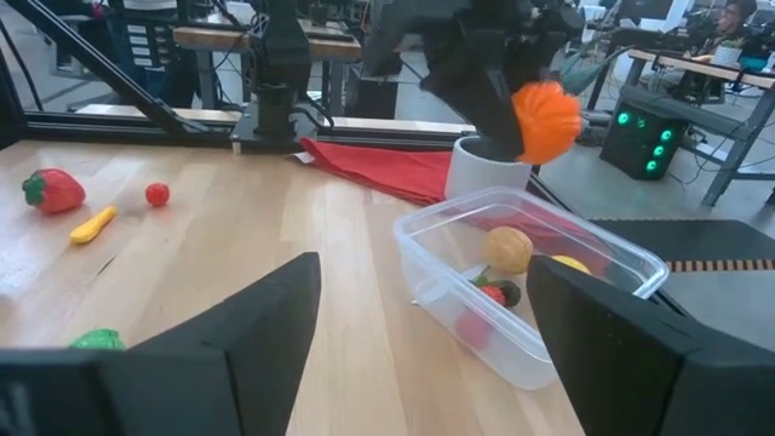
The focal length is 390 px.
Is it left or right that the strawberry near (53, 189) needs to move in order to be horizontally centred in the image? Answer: Right
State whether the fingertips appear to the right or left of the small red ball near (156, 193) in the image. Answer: Right
